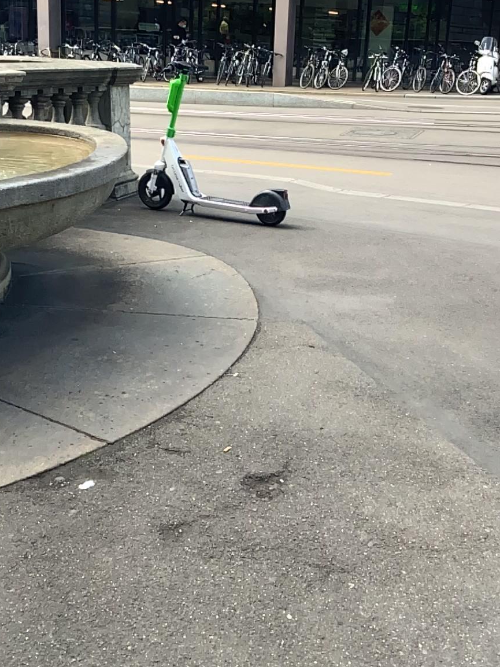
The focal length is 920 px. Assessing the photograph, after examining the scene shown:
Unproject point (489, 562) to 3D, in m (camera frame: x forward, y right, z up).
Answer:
(2.65, 0.69, -0.66)

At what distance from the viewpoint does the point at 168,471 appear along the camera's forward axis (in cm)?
312

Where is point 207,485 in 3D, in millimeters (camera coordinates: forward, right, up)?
(3054, -136, -489)

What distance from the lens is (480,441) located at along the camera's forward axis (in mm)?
3430

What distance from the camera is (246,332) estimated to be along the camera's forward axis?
4.40m

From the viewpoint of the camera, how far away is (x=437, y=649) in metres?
2.28

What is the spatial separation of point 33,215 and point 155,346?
0.78 metres

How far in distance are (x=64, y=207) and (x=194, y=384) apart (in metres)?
0.97

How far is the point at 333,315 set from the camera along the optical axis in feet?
15.4

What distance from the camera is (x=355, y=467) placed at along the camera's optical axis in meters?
3.20

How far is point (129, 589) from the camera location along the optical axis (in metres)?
2.50

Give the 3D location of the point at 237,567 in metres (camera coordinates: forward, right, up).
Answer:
(2.61, -0.03, -0.64)

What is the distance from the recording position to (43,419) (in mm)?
3440

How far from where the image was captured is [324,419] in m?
3.56
